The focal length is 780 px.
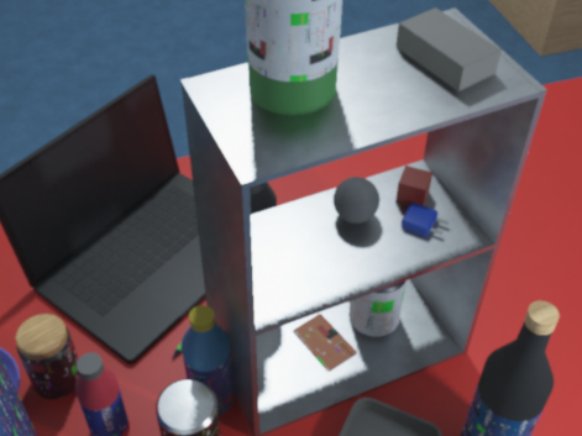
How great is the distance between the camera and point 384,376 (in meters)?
1.081

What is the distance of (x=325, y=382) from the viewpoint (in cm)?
107.3

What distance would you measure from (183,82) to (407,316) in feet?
1.776

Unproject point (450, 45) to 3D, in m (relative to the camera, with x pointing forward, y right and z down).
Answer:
(0.777, 0.159, -0.173)

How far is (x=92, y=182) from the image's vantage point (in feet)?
3.914

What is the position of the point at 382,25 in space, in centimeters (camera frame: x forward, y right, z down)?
(279.2, 32.8, -69.3)

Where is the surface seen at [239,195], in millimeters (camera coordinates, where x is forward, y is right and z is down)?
(704, -47, -20)

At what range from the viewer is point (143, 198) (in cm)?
130.0

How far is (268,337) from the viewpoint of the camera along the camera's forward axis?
1122 millimetres

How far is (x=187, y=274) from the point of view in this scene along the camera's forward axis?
46.98 inches

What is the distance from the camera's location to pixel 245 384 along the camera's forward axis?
969 millimetres

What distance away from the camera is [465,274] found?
103.5 cm

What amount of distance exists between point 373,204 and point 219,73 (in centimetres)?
25.7

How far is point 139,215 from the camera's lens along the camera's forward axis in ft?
4.187
